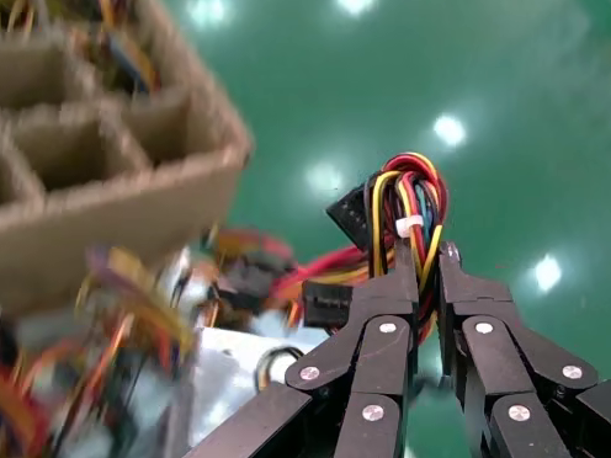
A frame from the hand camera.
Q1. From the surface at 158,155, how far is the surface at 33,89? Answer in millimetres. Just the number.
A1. 122

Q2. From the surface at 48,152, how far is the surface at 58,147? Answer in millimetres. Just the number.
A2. 9

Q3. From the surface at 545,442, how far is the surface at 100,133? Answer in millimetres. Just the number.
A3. 519

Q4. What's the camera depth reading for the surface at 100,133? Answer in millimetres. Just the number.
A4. 531

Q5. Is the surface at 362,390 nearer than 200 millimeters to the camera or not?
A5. Yes

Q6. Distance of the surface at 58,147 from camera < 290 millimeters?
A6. No

